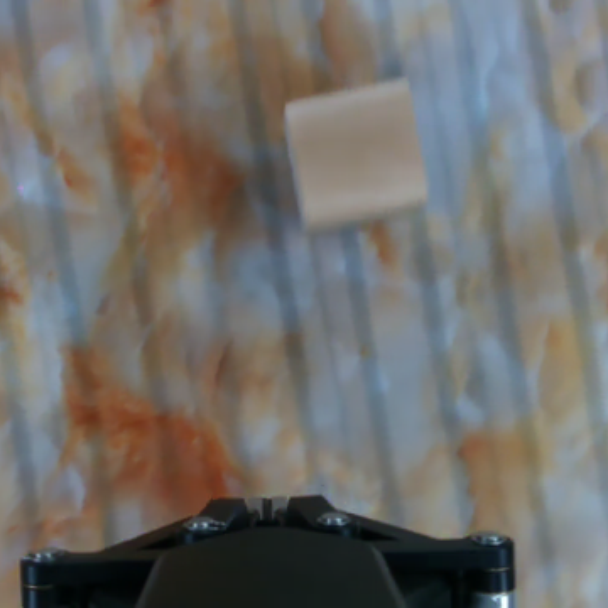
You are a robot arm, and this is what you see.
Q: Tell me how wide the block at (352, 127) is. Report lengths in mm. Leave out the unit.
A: 63
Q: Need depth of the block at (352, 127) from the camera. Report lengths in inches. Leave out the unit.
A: 14.5
